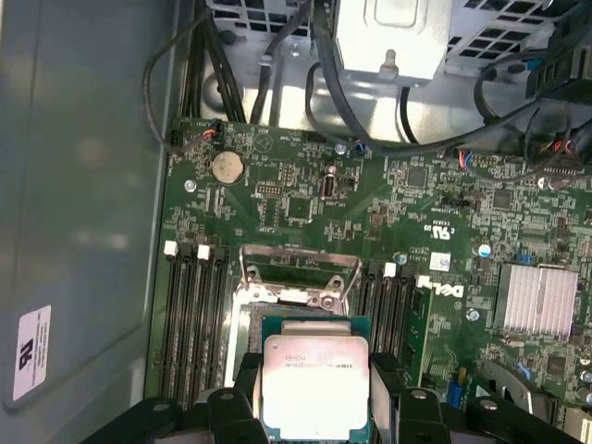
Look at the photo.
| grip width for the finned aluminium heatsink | 0.05 metres |
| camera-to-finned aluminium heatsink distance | 0.23 metres |
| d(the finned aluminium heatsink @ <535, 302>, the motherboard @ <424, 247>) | 0.08 metres |
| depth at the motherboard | 0.24 metres |
